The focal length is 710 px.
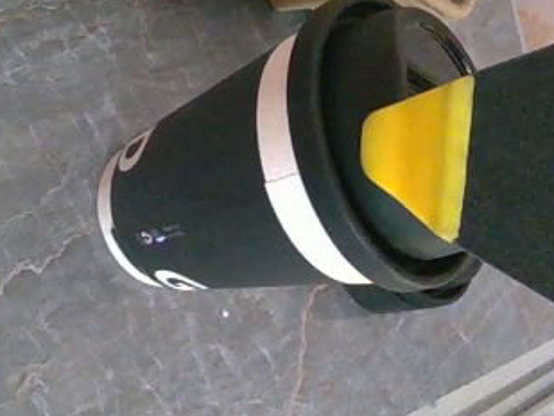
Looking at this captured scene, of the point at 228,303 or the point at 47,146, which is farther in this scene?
the point at 228,303

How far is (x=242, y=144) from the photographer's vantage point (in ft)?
0.65

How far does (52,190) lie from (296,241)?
4.11 inches

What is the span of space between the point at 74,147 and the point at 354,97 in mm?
124

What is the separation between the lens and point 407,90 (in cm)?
19.3

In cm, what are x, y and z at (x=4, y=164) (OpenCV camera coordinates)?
(-9.6, -1.5, 23.8)

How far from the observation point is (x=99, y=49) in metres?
0.28

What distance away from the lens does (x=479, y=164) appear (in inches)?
5.89

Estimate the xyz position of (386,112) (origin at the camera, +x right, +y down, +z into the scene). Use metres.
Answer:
(0.026, -0.023, 0.173)

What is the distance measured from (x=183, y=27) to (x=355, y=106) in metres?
0.16

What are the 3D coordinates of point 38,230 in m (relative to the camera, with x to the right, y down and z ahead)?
(-0.085, 0.008, 0.244)

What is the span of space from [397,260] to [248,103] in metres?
0.06

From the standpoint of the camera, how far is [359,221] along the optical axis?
0.19 metres

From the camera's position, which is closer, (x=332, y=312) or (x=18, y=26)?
(x=18, y=26)

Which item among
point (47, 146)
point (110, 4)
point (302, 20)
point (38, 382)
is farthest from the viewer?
point (302, 20)

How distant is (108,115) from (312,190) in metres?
0.13

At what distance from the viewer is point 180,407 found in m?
0.28

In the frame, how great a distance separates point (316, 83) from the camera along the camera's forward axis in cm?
18.5

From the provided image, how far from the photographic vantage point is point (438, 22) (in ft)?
0.70

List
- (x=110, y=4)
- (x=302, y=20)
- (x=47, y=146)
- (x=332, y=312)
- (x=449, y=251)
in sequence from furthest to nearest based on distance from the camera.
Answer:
(x=302, y=20)
(x=332, y=312)
(x=110, y=4)
(x=47, y=146)
(x=449, y=251)

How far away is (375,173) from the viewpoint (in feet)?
0.58

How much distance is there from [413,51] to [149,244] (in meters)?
0.11

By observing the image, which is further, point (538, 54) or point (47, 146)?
point (47, 146)
